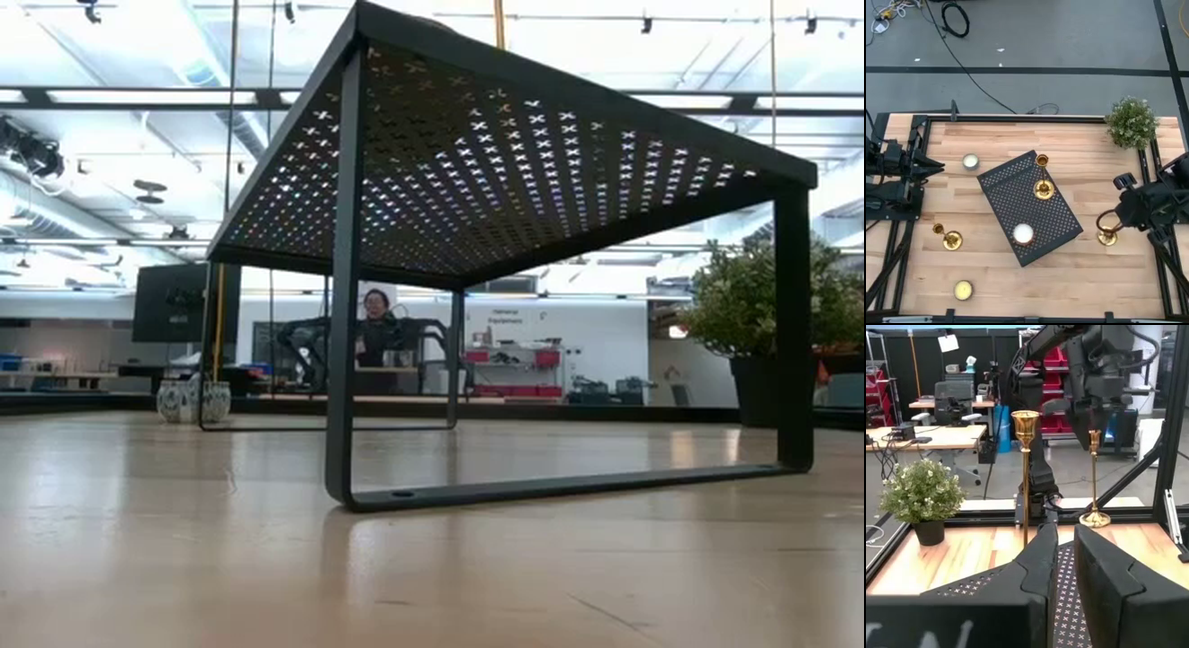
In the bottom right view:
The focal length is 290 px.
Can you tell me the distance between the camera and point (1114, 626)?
6.5cm

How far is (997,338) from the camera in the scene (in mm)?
4143

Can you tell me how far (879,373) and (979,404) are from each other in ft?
5.476

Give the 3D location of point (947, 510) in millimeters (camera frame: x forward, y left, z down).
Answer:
(712, 193, 58)

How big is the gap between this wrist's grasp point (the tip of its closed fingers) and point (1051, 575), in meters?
0.040

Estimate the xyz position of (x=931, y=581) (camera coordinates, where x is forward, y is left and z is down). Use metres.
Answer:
(0.631, 0.207, 0.204)

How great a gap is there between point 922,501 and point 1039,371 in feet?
1.413

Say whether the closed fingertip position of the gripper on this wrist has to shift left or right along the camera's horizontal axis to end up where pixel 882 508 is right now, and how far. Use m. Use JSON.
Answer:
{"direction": "left", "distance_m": 0.365}

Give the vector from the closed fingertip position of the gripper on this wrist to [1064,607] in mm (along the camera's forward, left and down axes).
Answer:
(267, -34, 138)

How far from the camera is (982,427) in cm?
277.2

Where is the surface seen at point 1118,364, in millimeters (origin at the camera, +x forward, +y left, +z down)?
(500, -159, -214)

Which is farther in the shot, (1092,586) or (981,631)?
(1092,586)

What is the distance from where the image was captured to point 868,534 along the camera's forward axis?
8.284ft

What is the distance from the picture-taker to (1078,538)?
0.093m

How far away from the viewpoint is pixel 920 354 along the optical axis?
417.8cm

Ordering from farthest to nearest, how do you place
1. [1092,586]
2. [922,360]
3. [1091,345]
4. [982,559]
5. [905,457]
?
[922,360] → [905,457] → [982,559] → [1091,345] → [1092,586]

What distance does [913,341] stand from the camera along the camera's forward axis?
412.3 centimetres

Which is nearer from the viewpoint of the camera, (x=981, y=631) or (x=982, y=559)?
(x=981, y=631)

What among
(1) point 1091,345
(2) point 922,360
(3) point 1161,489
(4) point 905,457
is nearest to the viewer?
(1) point 1091,345

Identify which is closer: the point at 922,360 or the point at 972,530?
the point at 972,530

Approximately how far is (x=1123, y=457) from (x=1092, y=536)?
179.64 inches

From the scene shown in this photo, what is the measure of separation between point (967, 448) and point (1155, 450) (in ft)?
5.399

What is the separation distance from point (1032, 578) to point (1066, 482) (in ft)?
11.276

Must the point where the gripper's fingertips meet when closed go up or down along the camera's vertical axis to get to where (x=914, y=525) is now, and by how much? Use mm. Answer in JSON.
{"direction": "down", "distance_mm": 77}

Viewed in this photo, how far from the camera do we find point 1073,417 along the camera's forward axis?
1.795 ft

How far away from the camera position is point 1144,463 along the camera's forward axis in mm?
803

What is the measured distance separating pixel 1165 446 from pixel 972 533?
1.893 ft
